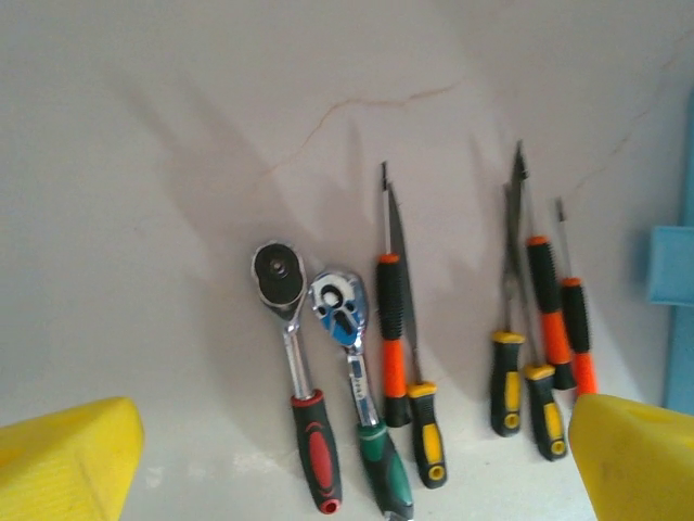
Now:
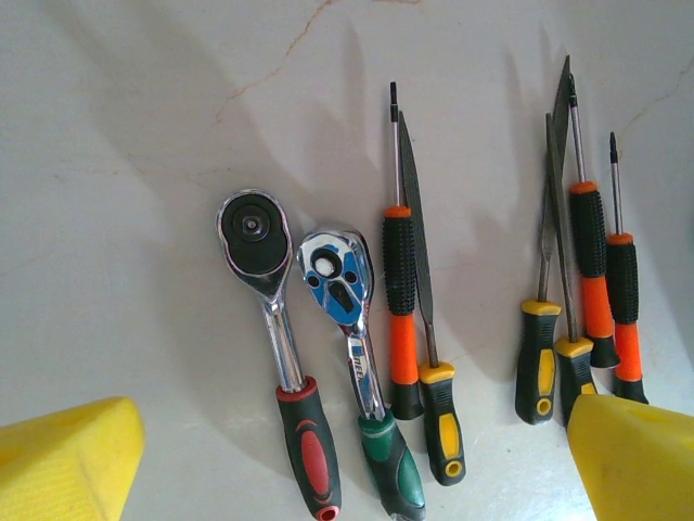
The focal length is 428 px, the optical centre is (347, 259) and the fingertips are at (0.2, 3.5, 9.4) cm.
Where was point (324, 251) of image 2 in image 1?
[330, 287]
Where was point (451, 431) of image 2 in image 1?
[433, 439]
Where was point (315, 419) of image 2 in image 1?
[321, 422]
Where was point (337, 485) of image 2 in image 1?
[339, 483]
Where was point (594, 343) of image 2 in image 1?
[555, 368]
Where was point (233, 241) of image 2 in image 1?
[263, 279]
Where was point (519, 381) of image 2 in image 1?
[493, 400]
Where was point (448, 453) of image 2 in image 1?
[431, 458]
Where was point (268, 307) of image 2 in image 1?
[286, 330]
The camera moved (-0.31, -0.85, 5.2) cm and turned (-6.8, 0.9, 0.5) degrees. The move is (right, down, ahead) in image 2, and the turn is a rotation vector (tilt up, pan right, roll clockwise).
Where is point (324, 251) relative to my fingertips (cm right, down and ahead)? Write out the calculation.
In image 1: (330, 287)
Lens distortion: small
With the camera's turn undone = (330, 287) rotated by (6.8, -0.9, -0.5) degrees = (323, 236)
Parallax in y = 236 - 251 = -15 px
Pixels from centre = 236 - 259 = -23 px
Depth = (focal length * move down - pixels from centre * move ahead) / parallax = (428 * (-0.85) - (-23) * 5.2) / (-15) = (-363.8 - (-119.6)) / (-15) = -244.2 / (-15) = 16.3 cm
Right of the camera = (x - centre x) * depth / focal length = (324 - 347) * 16.3 / 428 = -0.9 cm
Down from the camera = (y - centre y) * depth / focal length = (251 - 259) * 16.3 / 428 = -0.3 cm
Offset = (right, down, depth) - fingertips = (-0.9, -0.3, 16.3) - (0.2, 3.5, 9.4) = (-1.1, -3.8, 6.9) cm
Would closing now pinch that exact spot? no
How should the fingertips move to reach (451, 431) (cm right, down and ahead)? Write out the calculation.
In image 1: (433, 439)
Lens distortion: small
With the camera's turn undone = (433, 439) rotated by (6.8, -0.9, -0.5) degrees = (424, 381)
Parallax in y = 381 - 431 = -50 px
Pixels from centre = 381 - 259 = 122 px
Depth = (focal length * move down - pixels from centre * move ahead) / parallax = (428 * (-0.85) - 122 * 5.2) / (-50) = (-363.8 - 634.4) / (-50) = -998.2 / (-50) = 20.0 cm
Right of the camera = (x - centre x) * depth / focal length = (451 - 347) * 20.0 / 428 = 4.9 cm
Down from the camera = (y - centre y) * depth / focal length = (431 - 259) * 20.0 / 428 = 8.0 cm
Offset = (right, down, depth) - fingertips = (4.9, 8.0, 20.0) - (0.2, 3.5, 9.4) = (4.7, 4.5, 10.6) cm
Would closing now pinch that exact spot? no
